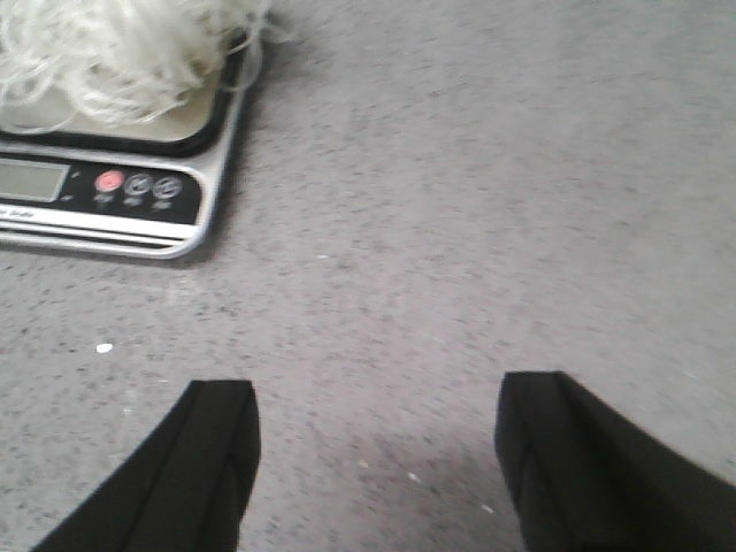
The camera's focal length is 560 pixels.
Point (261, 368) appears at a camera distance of 10.4 inches.
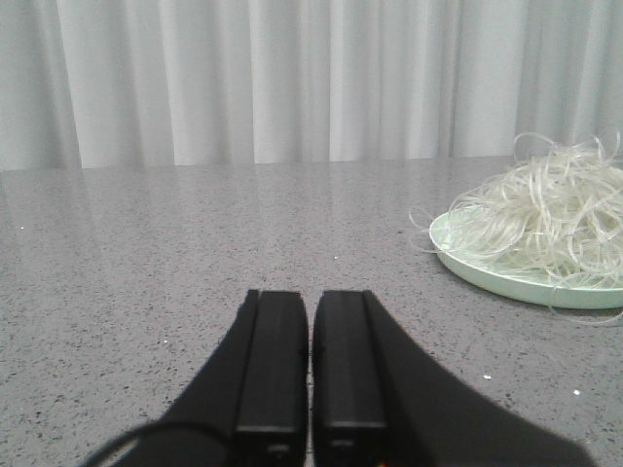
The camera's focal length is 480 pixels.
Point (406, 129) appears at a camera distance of 31.3 inches.
